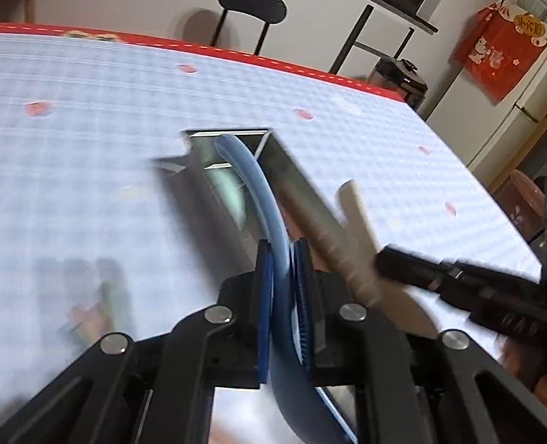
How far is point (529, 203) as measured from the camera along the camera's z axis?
0.881 m

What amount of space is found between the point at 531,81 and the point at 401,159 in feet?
4.914

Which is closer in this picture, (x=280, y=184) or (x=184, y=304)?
(x=184, y=304)

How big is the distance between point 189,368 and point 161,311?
6.13 inches

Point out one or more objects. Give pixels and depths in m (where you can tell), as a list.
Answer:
- fridge [533, 93]: 1.274 m
- blue spoon [265, 195]: 0.129 m
- table [11, 158]: 0.217 m
- shiny metal utensil tray [275, 147]: 0.319 m
- black chair [251, 9]: 0.950 m
- white spoon [358, 222]

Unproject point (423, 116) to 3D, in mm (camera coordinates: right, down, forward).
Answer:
(1036, -700, 2033)

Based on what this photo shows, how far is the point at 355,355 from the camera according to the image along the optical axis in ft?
0.246

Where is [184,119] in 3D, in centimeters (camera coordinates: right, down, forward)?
(-10.0, -11.2, 34.9)

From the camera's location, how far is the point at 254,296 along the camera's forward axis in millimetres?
93

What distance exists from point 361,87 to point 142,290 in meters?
0.641

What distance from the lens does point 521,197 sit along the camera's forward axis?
89.9 cm

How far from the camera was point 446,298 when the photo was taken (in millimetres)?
158

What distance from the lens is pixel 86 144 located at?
26.5 centimetres

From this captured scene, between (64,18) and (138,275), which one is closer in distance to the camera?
(138,275)

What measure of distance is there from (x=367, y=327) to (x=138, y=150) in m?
0.276

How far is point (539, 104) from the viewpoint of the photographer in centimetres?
137.3

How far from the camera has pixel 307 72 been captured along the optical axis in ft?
1.965

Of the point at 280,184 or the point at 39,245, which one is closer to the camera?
the point at 39,245
